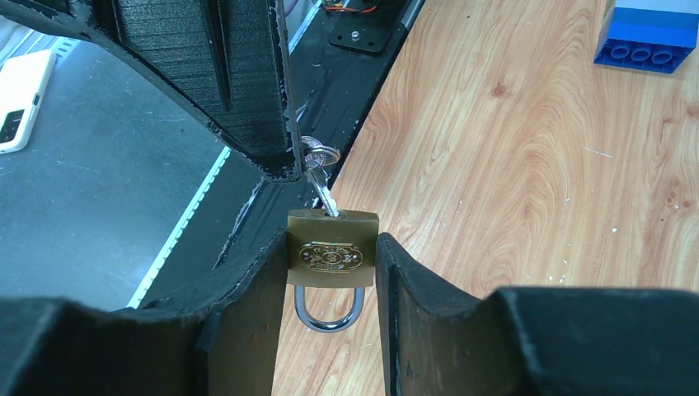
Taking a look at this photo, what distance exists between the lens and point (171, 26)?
116 millimetres

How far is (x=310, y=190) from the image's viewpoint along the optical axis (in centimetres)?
35.0

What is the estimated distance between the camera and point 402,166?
0.341 m

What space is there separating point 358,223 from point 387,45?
1.054 ft

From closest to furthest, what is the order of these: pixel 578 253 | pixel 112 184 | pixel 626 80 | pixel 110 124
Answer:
1. pixel 578 253
2. pixel 626 80
3. pixel 112 184
4. pixel 110 124

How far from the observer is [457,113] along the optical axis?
351 millimetres

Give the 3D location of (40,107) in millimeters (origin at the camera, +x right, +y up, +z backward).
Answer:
(-422, 122, -485)

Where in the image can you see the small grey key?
[324, 195]

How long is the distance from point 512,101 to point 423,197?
0.133 meters

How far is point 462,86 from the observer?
1.189 feet

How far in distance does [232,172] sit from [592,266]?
0.339m

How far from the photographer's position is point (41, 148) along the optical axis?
0.453 m

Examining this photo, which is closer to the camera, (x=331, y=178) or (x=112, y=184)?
(x=331, y=178)

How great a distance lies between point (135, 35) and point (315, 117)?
0.887 feet

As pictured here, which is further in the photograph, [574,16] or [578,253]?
[574,16]

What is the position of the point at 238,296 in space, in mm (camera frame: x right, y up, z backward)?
(-24, -23, -79)

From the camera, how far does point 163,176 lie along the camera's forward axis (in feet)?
1.288

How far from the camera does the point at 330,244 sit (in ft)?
0.408

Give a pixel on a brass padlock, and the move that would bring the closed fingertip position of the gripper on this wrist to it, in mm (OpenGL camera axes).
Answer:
(332, 257), offset (2, -1, 39)
